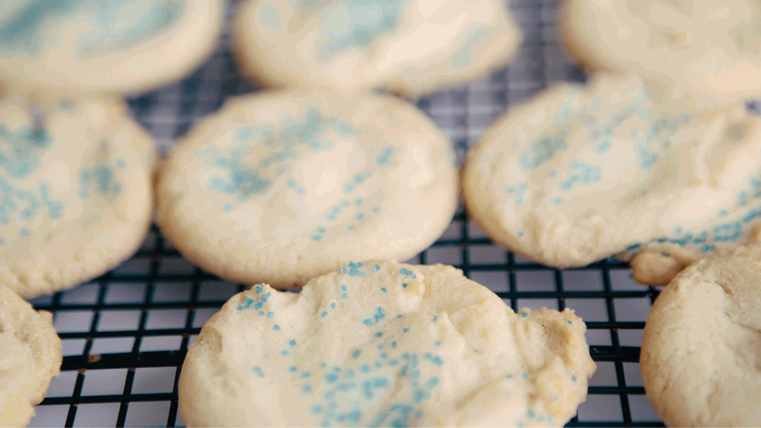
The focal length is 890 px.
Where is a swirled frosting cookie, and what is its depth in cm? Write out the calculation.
Position in the image: (383, 355)
Edges: (185, 359), (587, 352)
Span in the image = √((587 − 185)² + (359 − 352)²) = 402 px
Actual span ≈ 7.7 cm
Distance = focal length × actual span ÷ span in the image = 890 × 7.7 ÷ 402 = 17.0 cm
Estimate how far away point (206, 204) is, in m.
0.206
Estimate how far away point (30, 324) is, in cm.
18.5
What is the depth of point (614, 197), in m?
0.200
